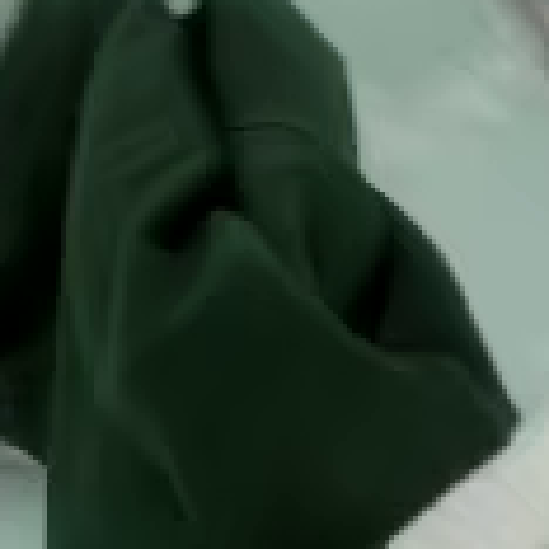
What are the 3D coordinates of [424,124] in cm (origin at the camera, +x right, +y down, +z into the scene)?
(5.7, -5.7, 41.5)

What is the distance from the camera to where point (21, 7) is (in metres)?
0.412

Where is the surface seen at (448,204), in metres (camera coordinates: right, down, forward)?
(0.066, -0.027, 0.414)

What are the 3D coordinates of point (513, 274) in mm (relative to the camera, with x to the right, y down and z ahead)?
(91, 0, 414)

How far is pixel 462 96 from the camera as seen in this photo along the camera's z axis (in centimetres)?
41.5

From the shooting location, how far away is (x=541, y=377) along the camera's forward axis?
16.35 inches

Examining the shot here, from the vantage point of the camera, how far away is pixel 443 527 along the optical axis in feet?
1.377

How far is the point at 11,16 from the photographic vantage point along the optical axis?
41.6cm

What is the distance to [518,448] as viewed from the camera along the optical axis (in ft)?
1.368

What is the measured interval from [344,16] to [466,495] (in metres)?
0.190

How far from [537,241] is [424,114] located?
65 millimetres

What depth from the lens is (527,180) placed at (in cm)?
41.4

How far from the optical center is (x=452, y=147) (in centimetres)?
41.4

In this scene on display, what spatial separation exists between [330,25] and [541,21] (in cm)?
7.9

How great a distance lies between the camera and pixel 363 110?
41.5cm
